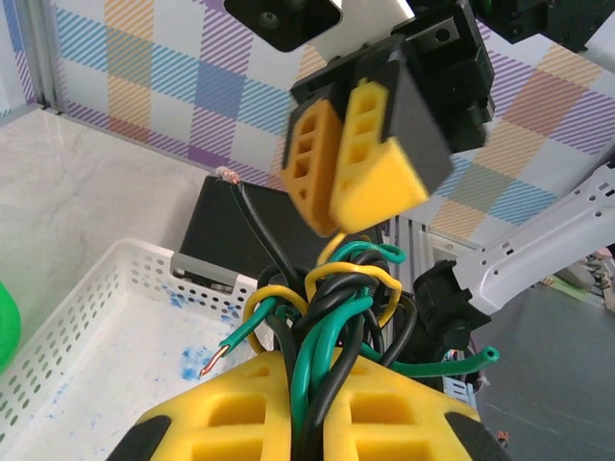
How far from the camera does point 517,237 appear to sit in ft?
1.338

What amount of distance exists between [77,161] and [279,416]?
0.689 meters

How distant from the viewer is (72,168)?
1.999 ft

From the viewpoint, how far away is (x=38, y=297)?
1.449 feet

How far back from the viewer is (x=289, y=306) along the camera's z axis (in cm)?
9.7

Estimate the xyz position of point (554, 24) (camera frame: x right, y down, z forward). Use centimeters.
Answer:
(14.4, -11.8, 21.2)

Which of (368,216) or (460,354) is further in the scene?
(460,354)

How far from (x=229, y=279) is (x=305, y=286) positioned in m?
0.356

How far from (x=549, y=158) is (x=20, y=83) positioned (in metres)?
0.969

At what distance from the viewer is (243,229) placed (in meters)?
0.530

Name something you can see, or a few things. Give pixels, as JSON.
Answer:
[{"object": "green strand", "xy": [235, 338]}, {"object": "cables", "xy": [336, 318]}, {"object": "black strand", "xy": [252, 216]}]

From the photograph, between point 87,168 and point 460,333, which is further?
point 87,168

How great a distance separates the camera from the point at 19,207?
0.524 m

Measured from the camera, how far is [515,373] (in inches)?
22.31

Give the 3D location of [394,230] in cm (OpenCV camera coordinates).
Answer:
(18.2, -0.2, 74.5)

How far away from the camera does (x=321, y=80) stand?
19.2 cm

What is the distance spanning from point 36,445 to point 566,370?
715 millimetres

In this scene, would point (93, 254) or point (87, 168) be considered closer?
point (93, 254)
